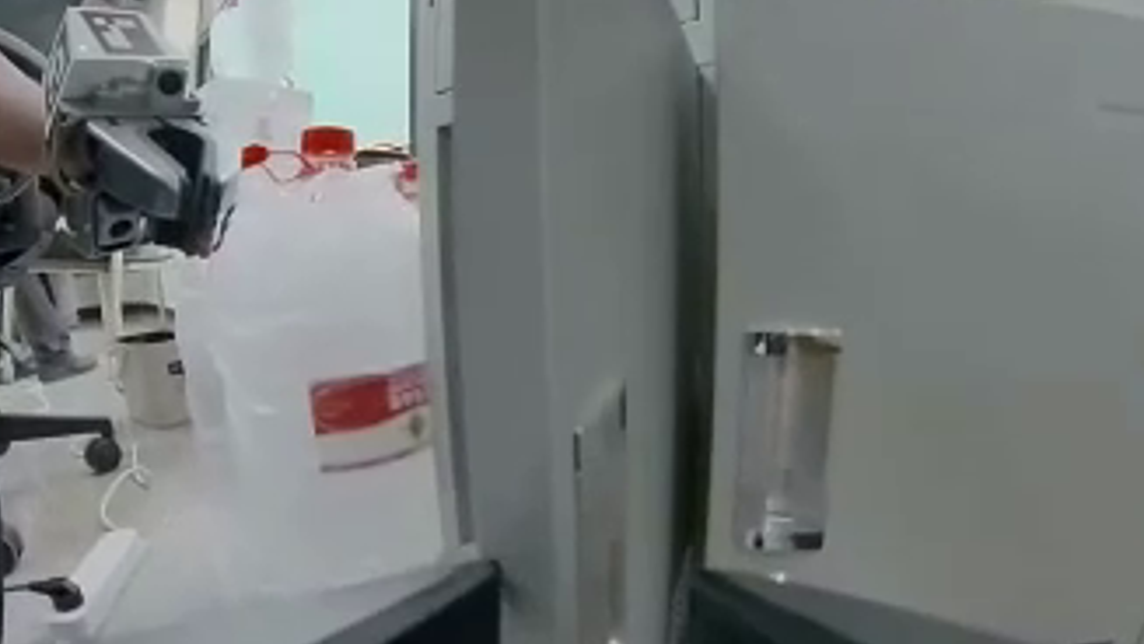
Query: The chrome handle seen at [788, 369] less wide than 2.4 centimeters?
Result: No.
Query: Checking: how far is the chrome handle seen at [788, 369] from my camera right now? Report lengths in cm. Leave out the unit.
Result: 21.9
